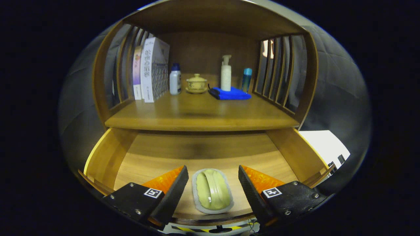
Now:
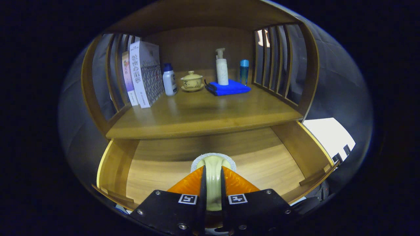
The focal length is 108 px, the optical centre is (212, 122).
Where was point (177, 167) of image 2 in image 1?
[171, 165]
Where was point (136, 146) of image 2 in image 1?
[133, 140]
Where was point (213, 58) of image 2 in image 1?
[219, 64]
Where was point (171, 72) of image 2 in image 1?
[178, 73]
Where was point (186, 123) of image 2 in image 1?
[188, 119]
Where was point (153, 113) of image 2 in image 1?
[155, 108]
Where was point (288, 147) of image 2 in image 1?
[284, 153]
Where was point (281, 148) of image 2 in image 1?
[277, 154]
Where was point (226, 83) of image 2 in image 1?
[228, 89]
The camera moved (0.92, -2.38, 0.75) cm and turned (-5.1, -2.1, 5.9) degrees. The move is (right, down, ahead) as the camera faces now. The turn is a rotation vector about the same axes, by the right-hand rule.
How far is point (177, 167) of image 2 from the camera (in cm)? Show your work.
Match in image 1: (171, 165)
Lens distortion: too large to triangulate
Depth ≈ 24.4 cm
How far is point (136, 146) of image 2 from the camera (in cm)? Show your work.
Match in image 1: (133, 140)
Lens distortion: too large to triangulate
Depth ≈ 29.0 cm
